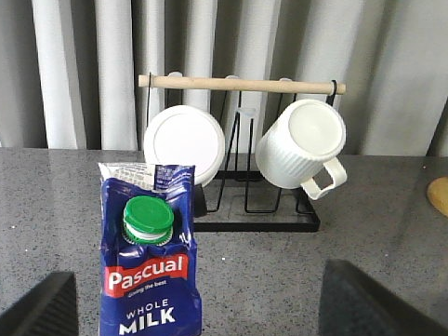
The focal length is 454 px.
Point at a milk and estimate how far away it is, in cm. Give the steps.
Location: (150, 297)
Edges: (101, 292), (198, 293)
Apparent size = √((198 − 101)² + (293 − 292)²) = 97 px
True size ≈ 6.0 cm
Depth = focal length × true size ÷ apparent size = 454 × 6.0 ÷ 97 = 28.1 cm
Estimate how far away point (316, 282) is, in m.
0.51
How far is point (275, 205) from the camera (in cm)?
62.3
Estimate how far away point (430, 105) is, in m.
0.74
